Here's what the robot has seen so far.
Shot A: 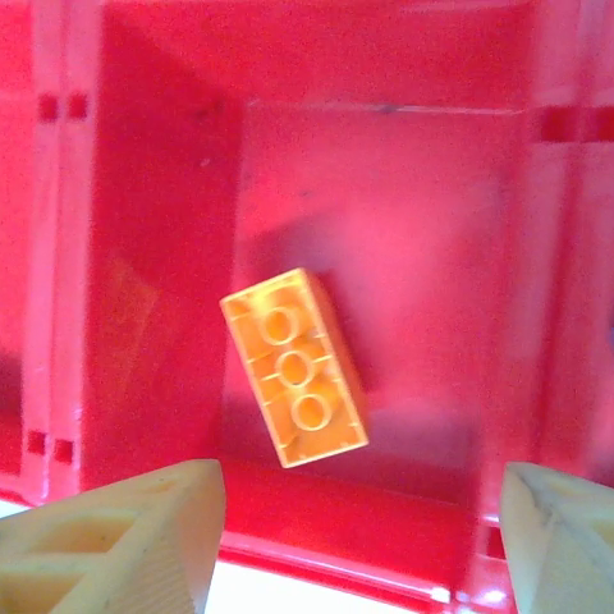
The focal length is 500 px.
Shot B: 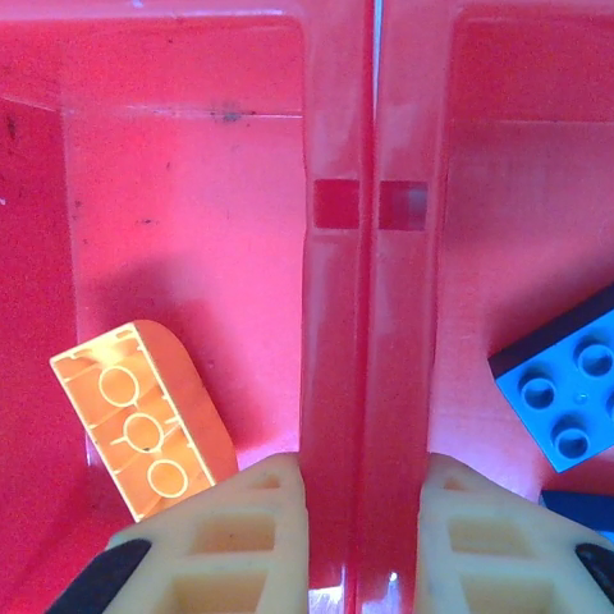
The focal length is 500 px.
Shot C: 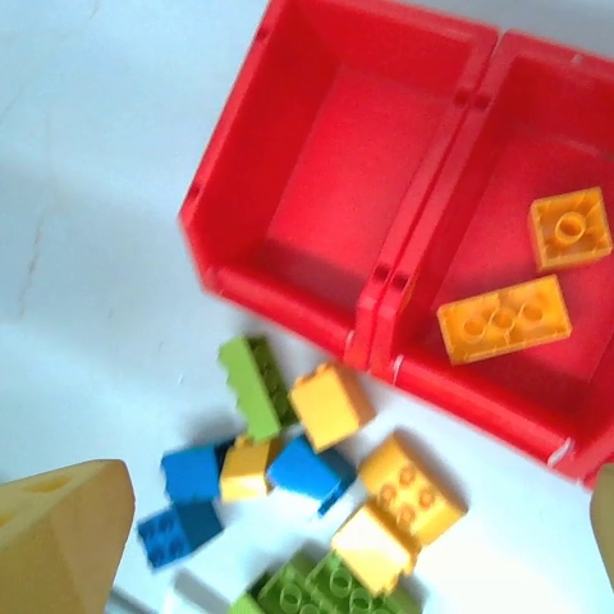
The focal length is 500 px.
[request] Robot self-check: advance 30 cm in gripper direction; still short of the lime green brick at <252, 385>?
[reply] No
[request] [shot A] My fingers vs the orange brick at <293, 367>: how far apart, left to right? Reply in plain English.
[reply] The left/right gap between the gripper fingers and the orange brick at <293, 367> measures 2.4 cm to the left.
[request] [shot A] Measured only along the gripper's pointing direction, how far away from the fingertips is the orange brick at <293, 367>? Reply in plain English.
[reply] Along where the gripper points, the separation between its tips and the orange brick at <293, 367> is 8.0 cm.
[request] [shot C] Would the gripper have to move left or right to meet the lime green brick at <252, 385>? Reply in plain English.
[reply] To center on the lime green brick at <252, 385>, the arm must translate left.
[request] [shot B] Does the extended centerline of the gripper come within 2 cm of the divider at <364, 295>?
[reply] No
